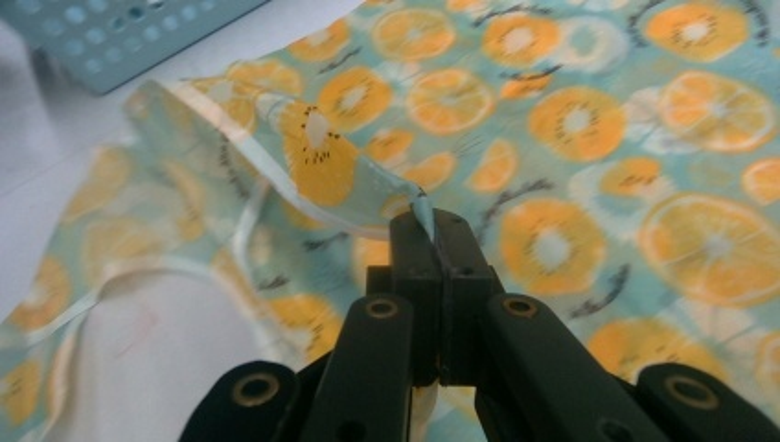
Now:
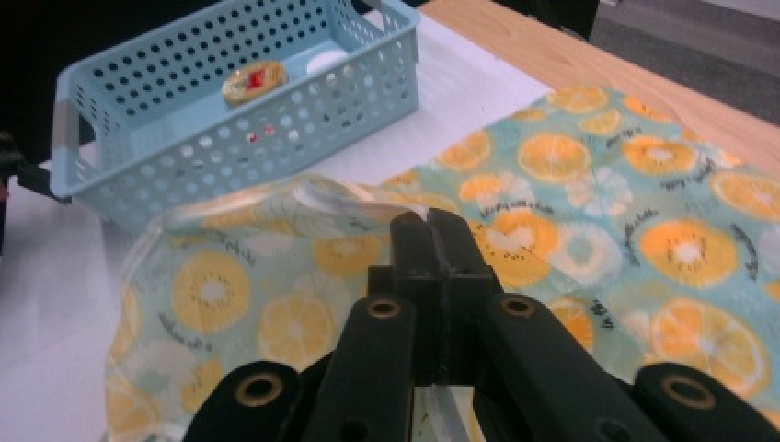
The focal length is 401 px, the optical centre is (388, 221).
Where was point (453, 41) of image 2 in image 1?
out of view
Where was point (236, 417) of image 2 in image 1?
on the gripper
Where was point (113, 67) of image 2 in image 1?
out of view
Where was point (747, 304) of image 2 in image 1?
[758, 69]
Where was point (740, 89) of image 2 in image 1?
out of view
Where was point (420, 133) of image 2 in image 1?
out of view
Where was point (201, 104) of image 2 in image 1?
out of view
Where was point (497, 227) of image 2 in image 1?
[492, 31]
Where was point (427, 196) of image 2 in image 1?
[413, 9]
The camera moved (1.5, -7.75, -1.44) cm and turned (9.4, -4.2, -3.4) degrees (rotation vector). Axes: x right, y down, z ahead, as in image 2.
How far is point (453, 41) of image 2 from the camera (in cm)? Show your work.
In image 1: out of view, so can't triangulate
Depth by eye ≈ 43.0 cm
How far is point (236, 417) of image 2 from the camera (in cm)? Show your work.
In image 1: it moves with the camera, so can't triangulate
Depth by eye ≈ 5.2 cm
